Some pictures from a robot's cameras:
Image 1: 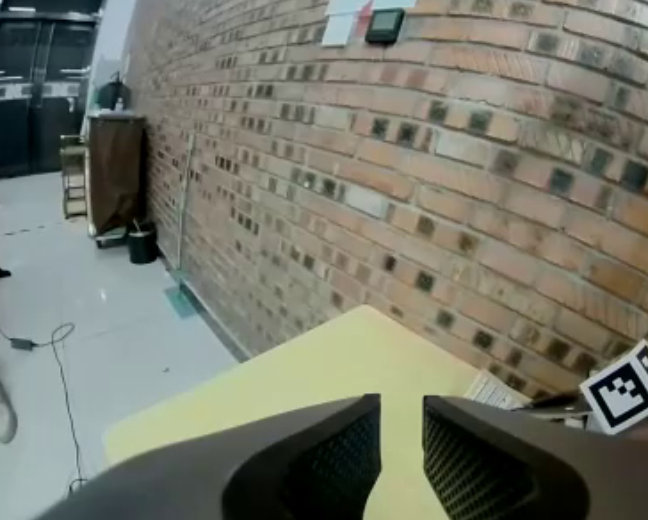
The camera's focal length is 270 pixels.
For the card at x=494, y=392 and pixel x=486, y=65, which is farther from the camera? pixel x=486, y=65
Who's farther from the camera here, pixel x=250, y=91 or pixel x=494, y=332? pixel x=250, y=91
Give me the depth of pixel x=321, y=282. about 32.4 inches
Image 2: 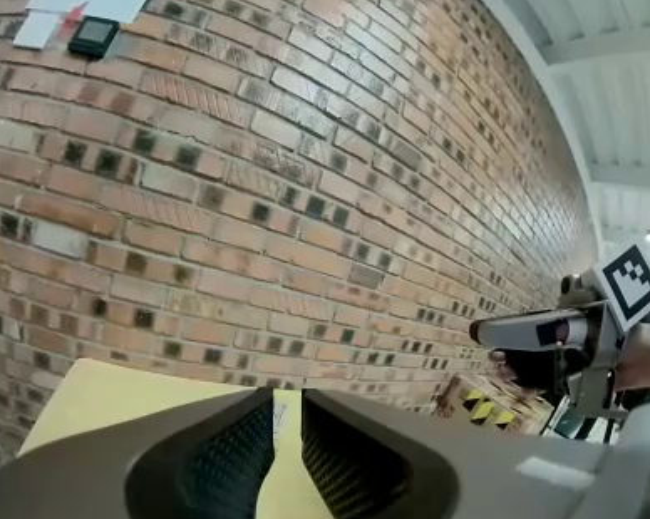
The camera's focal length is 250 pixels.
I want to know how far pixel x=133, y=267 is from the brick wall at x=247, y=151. about 13.5 inches
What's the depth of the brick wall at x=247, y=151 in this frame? about 19.5 inches
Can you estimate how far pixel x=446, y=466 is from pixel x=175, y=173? about 21.8 inches
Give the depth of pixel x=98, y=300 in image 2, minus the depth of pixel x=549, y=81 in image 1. 3.2 inches
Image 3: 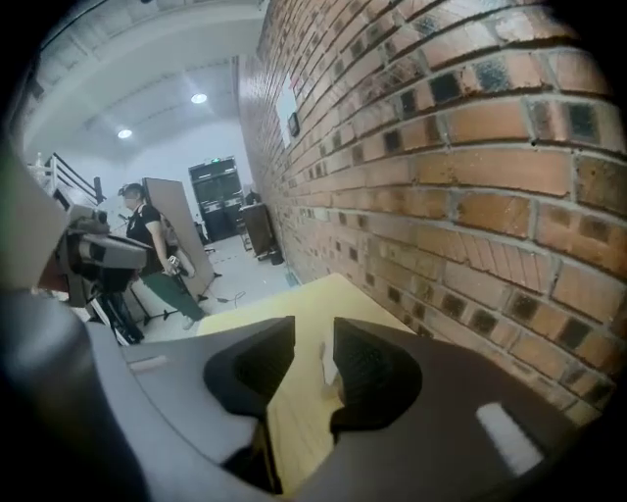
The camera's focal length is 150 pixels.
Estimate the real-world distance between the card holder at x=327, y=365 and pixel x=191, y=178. about 235.0 inches
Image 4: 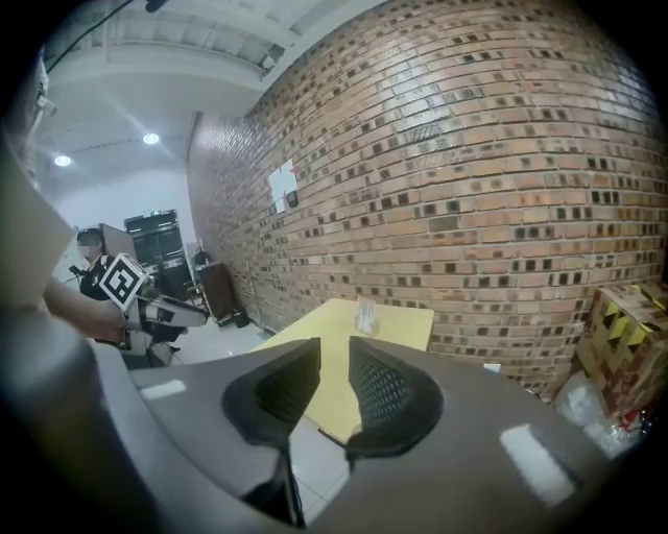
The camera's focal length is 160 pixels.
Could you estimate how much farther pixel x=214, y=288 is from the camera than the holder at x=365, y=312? about 62.3 inches
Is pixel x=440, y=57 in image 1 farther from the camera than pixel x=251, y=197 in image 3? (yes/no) no
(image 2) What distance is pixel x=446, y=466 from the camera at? about 1.9 inches
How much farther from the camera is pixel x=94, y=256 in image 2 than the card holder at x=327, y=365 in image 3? 4.9 inches
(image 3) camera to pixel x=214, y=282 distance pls about 89.4 inches
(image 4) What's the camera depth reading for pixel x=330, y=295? about 40.2 inches
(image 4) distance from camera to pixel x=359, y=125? about 23.6 inches
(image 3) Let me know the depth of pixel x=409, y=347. about 2.2 inches
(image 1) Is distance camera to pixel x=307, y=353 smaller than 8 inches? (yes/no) no
